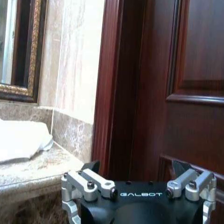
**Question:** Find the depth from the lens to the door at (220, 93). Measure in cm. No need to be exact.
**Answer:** The door at (220, 93) sits about 33 cm away.

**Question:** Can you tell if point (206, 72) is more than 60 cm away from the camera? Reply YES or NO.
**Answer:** NO

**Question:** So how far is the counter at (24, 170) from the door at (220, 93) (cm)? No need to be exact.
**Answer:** I'd say 54 cm.

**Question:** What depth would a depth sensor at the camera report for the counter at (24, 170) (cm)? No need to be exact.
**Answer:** About 46 cm from the camera.

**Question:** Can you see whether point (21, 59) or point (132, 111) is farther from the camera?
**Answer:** The more distant is point (21, 59).

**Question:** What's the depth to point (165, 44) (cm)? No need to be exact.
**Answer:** That's 45 cm.

